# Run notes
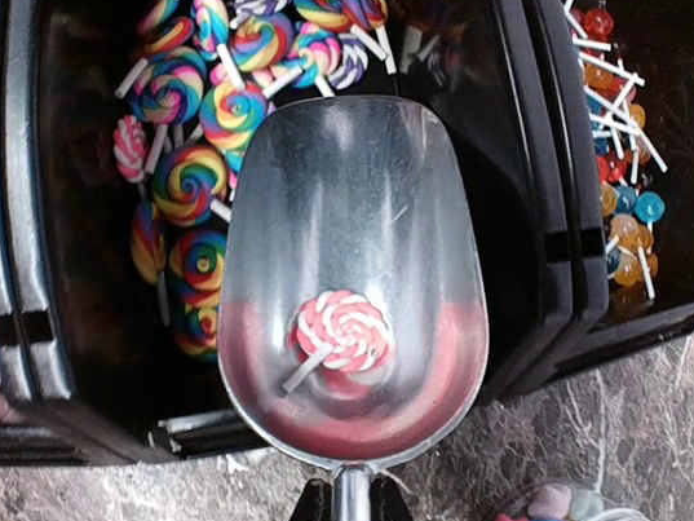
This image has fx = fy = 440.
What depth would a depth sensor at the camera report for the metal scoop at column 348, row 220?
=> 10.3 cm
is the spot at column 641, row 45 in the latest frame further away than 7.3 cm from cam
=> yes
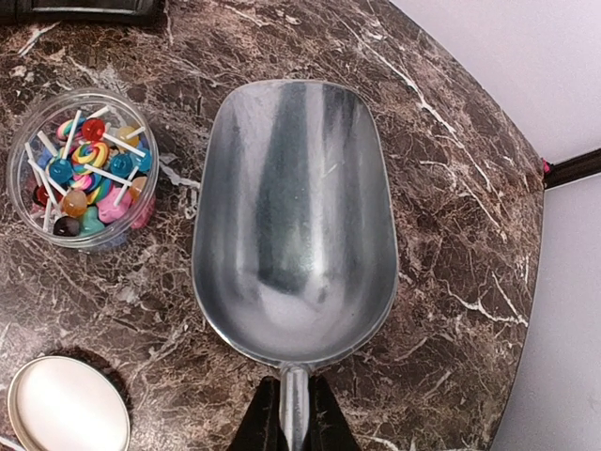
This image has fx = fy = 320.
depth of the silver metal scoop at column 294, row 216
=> 13.8 cm
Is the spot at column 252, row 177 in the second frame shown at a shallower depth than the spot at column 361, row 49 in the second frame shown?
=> yes
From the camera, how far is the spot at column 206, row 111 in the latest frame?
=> 22.7 cm
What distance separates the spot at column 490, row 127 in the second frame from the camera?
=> 37.8 cm
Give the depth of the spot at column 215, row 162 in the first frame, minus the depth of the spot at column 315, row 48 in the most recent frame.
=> -14.2 cm
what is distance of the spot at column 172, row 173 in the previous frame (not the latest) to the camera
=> 13.6 cm
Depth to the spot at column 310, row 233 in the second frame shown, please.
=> 13.6 cm
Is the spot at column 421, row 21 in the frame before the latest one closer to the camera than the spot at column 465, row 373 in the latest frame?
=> yes
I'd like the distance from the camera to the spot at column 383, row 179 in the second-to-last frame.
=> 10.4 cm
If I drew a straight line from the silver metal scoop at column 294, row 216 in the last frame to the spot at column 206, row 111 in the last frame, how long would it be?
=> 13.8 cm
